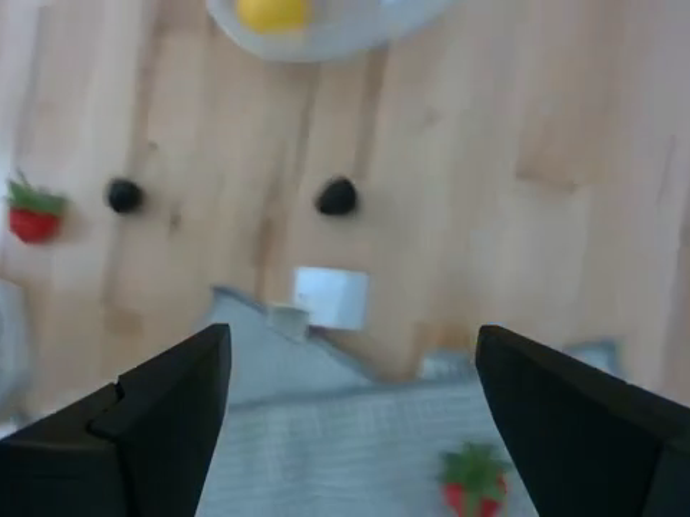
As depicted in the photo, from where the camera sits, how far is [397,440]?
0.288m

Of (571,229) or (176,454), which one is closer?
(176,454)

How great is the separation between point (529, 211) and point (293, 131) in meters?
0.169

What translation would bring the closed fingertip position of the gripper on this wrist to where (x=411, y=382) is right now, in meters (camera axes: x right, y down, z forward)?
(0.039, 0.059, 0.189)

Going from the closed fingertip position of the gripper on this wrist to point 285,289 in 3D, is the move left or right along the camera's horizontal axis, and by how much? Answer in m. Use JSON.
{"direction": "left", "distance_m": 0.045}

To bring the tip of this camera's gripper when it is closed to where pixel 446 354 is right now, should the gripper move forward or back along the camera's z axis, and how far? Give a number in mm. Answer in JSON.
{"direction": "forward", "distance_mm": 188}

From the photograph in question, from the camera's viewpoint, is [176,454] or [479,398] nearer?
[176,454]

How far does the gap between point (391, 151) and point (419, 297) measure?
0.102 m

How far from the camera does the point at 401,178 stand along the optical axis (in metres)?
0.320

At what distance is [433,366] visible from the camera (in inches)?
11.55

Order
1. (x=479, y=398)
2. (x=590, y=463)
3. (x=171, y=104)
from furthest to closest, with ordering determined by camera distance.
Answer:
(x=171, y=104), (x=479, y=398), (x=590, y=463)

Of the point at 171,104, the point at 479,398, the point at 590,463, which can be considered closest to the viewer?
the point at 590,463

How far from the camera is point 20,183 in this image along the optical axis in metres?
0.360

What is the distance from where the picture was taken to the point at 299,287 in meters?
0.321

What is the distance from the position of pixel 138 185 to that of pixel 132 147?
0.032 meters

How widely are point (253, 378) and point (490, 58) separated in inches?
10.67

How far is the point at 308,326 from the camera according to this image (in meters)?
0.315

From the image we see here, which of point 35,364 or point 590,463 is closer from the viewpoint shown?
point 590,463

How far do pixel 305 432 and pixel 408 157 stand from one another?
0.647ft

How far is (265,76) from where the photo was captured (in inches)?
13.43

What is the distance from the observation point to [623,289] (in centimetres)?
29.5

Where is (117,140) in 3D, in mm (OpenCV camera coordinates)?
(-179, -93, 353)

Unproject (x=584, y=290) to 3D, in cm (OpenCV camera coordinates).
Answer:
(14.8, 2.0, 29.8)

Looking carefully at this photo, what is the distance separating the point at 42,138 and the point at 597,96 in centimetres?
41.2

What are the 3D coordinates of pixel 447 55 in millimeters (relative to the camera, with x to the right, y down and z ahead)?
(70, -139, 325)

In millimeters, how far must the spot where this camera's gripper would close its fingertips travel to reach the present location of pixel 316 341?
206

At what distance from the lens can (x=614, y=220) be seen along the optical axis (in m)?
0.300
